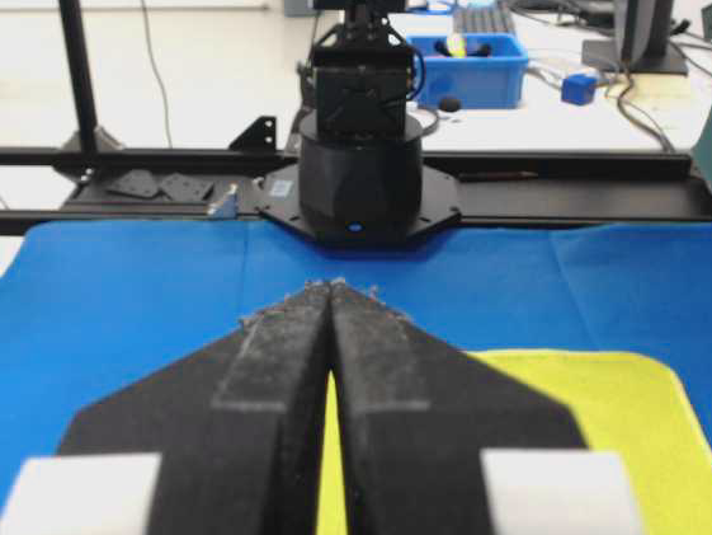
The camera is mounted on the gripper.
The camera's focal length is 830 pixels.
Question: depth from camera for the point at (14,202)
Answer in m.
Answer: 0.879 m

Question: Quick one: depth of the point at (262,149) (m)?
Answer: 0.981 m

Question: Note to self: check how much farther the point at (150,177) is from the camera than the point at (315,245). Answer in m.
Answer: 0.133 m

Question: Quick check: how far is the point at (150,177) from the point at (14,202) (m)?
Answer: 0.146 m

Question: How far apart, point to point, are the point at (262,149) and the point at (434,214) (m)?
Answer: 0.269 m

